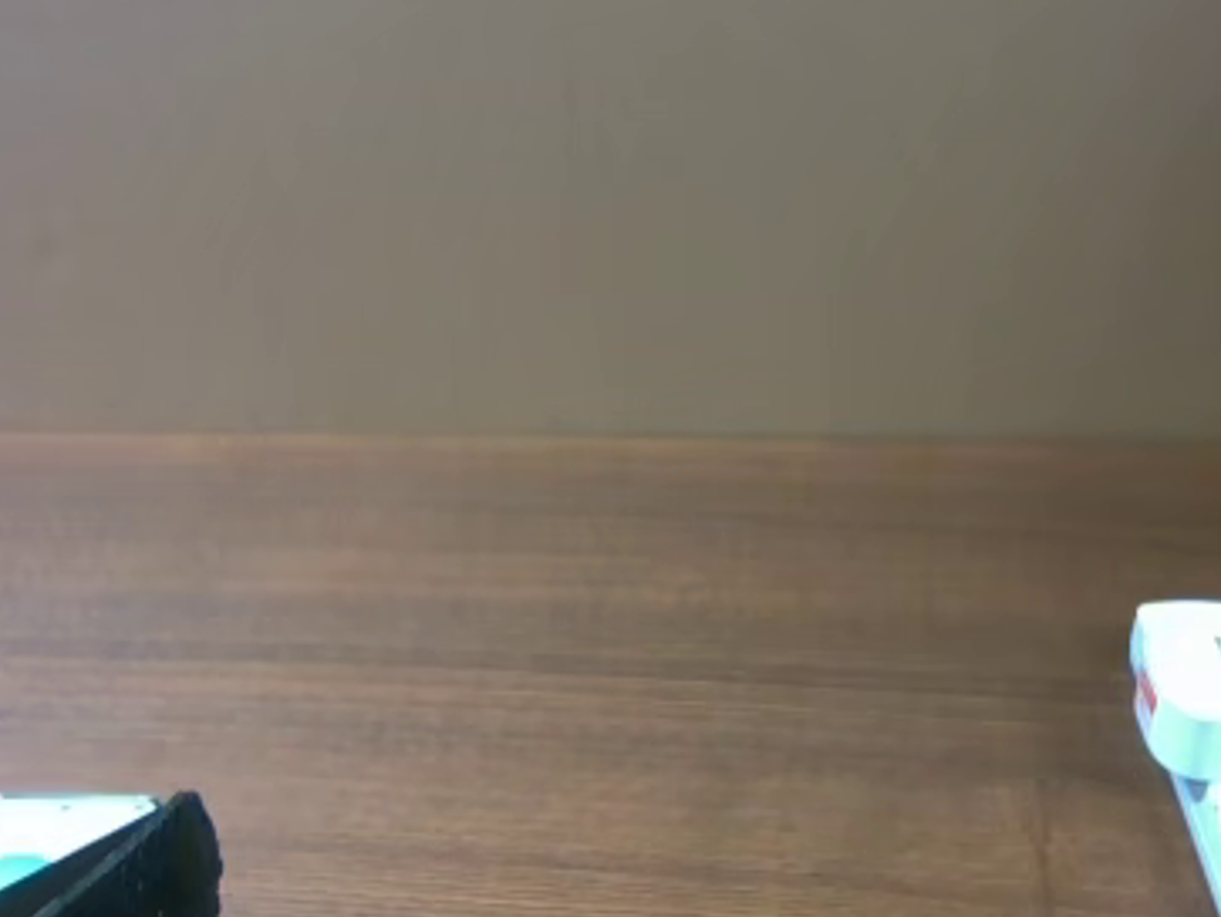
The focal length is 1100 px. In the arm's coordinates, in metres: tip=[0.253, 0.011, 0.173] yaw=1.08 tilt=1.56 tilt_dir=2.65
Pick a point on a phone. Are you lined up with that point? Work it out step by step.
Phone: pixel (21, 827)
Spot straight below the gripper: below the picture
Gap right in the picture ~ -0.239 m
Gap up in the picture ~ 0.195 m
Picture right, in the arm's axes = (cos(yaw), sin(yaw)) = (cos(1.08), sin(1.08)) = (0.471, 0.882)
Picture up, in the arm's axes = (-sin(yaw), cos(yaw)) = (-0.882, 0.471)
Move = gap right * picture right + gap up * picture up = -0.239 * (0.471, 0.882) + 0.195 * (-0.882, 0.471) = (-0.285, -0.119) m
New position = tip + move = (0.253, 0.011) + (-0.285, -0.119) = (-0.032, -0.108) m
Length of the move = sqrt((-0.285)**2 + (-0.119)**2) = 0.309 m
Lined up (within 0.02 m)? 0.309 >= 0.02, so no
